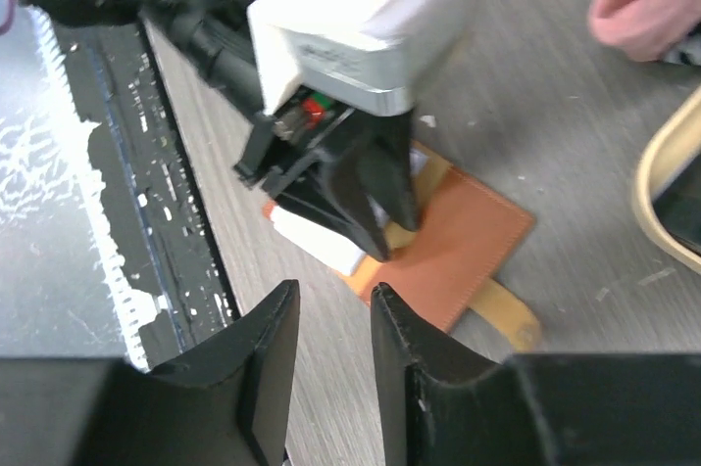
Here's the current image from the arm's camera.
Question: Do you need to move left to be aligned with the beige tray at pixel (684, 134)? Reply YES or NO.
Answer: NO

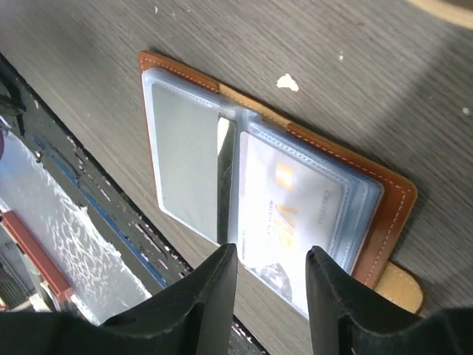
Question: Do you need to move left to be aligned with the card holder at pixel (382, 216)? Reply YES or NO.
Answer: NO

